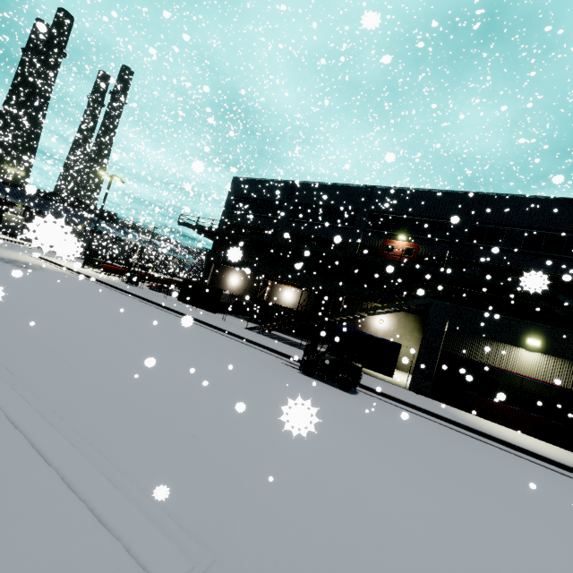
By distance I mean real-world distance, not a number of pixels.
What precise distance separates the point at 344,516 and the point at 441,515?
2195 millimetres

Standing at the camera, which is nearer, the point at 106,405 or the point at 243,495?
the point at 243,495

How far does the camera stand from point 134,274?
89.8 ft

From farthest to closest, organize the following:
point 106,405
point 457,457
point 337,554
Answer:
point 457,457
point 106,405
point 337,554

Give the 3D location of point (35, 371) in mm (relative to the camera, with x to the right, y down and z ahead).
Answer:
(-5465, 1841, 6234)

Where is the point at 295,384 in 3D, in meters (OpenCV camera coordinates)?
(0.32, 3.73, 10.91)

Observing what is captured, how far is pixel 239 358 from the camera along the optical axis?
40.6 feet

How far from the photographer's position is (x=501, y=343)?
13.9 meters

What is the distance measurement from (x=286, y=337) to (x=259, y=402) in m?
14.8

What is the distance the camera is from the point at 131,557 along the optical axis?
2705 mm

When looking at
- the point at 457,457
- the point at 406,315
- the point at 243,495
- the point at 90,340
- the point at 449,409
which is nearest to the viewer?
the point at 243,495

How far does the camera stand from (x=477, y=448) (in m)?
9.60

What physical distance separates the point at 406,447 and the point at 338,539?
4891 millimetres

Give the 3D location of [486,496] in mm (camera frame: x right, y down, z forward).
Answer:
(4537, 4760, 6496)

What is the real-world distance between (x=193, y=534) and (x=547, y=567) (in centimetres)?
577

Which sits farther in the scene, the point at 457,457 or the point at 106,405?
the point at 457,457

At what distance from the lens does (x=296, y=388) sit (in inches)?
414

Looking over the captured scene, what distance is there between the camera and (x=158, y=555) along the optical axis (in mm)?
2752

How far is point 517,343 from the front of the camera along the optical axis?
13609mm

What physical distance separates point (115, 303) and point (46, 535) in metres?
15.9

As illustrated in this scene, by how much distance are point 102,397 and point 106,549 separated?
384 centimetres

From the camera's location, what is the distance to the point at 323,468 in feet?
18.7

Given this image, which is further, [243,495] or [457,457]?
[457,457]
